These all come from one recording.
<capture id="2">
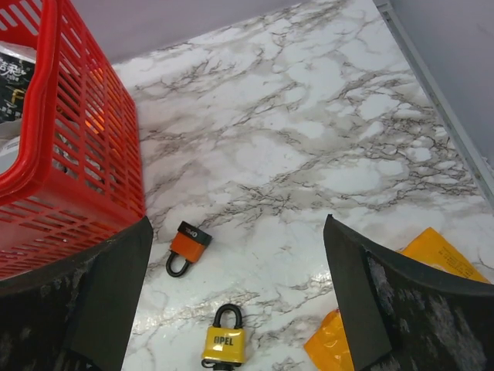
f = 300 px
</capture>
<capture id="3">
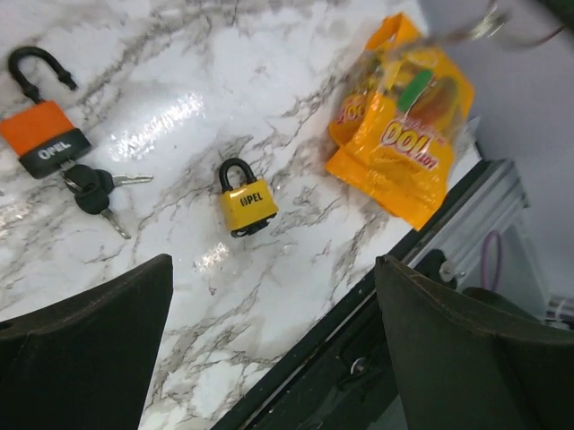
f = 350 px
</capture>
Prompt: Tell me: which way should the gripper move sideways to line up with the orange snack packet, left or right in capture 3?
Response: right

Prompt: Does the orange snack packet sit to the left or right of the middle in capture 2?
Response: right

